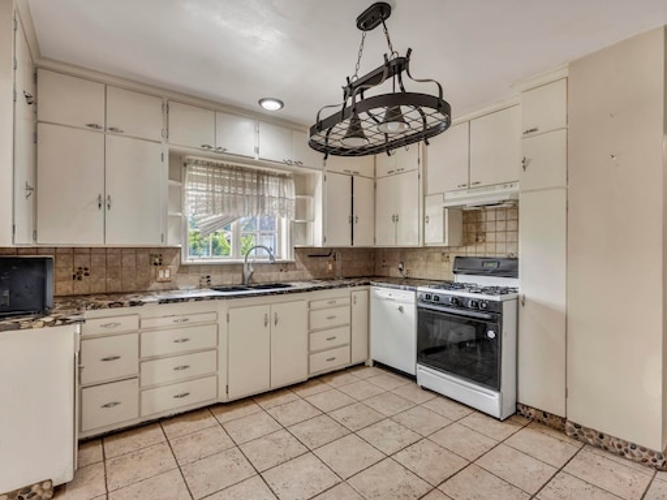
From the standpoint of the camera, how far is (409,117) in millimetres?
1759

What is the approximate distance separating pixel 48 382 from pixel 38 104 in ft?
6.18

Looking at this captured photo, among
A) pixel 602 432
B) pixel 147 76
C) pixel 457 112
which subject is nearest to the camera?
pixel 602 432

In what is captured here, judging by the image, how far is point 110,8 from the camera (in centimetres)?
199

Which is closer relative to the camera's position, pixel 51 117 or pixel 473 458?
pixel 473 458

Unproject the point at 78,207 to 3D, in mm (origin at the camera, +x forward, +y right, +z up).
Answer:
(2618, -1848, 305)

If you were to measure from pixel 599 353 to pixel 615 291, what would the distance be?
1.41 feet

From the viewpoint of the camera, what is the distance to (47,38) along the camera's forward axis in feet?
7.49

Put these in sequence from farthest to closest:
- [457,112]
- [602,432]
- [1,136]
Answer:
[457,112] > [602,432] > [1,136]

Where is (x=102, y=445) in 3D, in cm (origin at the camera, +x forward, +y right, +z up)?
(235, -153, -130)

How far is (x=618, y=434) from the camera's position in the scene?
84.3 inches

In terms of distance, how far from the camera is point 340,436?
241 cm

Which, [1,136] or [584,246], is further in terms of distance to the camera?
[584,246]

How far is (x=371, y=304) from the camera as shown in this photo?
12.5 feet

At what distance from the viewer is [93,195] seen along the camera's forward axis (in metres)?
2.67

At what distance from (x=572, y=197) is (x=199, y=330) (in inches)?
116

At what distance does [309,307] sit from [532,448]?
2.07 meters

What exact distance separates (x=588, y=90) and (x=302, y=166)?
2495 mm

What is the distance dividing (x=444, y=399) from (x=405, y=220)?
1863mm

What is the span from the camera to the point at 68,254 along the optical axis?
110 inches

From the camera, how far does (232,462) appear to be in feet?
7.02

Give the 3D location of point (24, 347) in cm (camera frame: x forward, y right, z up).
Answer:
(183, -157, -50)
